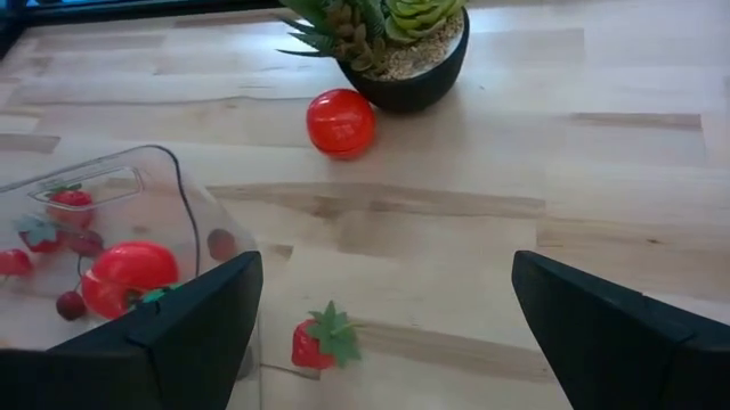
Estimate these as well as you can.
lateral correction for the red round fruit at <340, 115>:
Left
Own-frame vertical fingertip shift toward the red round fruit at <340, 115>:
Up
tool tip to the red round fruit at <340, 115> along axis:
8in
